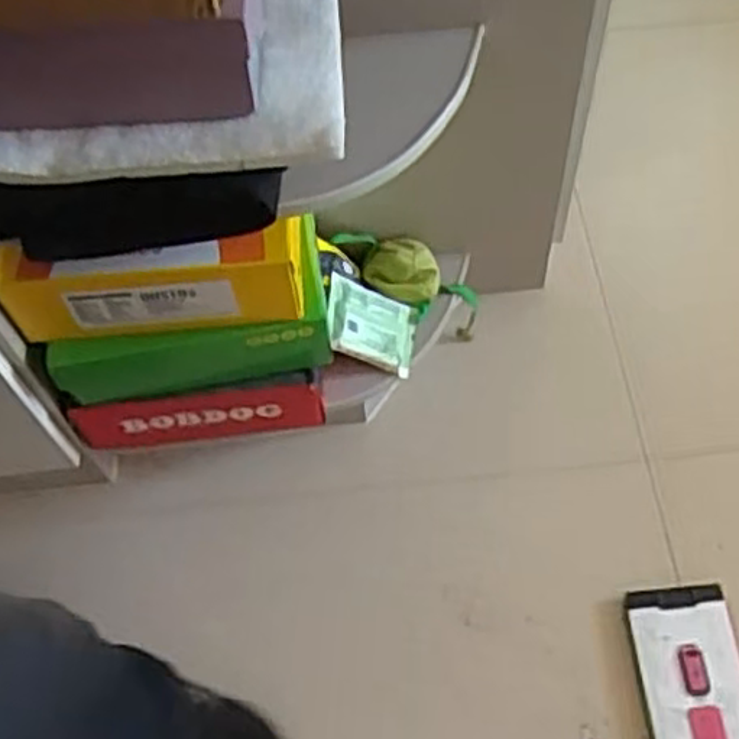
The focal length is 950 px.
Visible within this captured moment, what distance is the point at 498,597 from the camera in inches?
47.39

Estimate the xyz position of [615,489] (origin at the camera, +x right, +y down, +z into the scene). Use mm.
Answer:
(320, 150, 1263)

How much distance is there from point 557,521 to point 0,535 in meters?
0.714

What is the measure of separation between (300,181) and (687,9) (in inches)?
44.44

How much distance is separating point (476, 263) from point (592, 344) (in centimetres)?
19.9

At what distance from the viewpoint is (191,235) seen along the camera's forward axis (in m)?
0.836

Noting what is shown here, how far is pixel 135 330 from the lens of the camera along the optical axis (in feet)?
3.211

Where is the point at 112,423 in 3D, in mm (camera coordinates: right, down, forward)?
(-297, 56, 1137)

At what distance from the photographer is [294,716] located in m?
1.188

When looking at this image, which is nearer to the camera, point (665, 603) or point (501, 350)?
point (665, 603)

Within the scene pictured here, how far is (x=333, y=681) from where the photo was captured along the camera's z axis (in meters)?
1.197

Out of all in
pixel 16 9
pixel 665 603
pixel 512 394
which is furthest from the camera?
pixel 512 394

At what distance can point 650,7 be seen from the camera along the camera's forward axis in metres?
1.610

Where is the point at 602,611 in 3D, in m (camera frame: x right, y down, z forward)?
(0.280, 0.282, 1.188)

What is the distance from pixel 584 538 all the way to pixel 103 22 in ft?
2.868

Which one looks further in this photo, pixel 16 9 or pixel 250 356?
pixel 250 356

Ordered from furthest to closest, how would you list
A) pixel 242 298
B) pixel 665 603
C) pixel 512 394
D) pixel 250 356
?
pixel 512 394, pixel 665 603, pixel 250 356, pixel 242 298

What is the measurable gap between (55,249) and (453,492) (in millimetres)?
638

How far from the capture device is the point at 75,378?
102.7 cm

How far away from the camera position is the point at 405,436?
4.326ft

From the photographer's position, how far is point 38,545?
1.275 meters

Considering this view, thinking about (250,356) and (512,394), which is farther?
(512,394)

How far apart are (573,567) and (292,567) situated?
348mm
